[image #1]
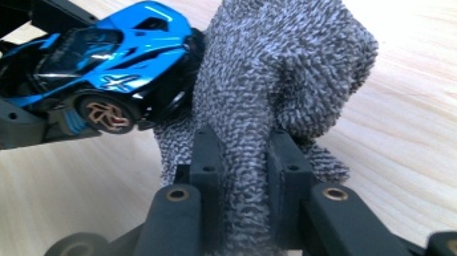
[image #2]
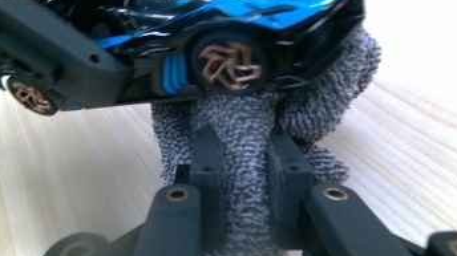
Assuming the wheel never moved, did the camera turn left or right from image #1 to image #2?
left
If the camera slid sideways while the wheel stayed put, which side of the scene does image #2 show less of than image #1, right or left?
right
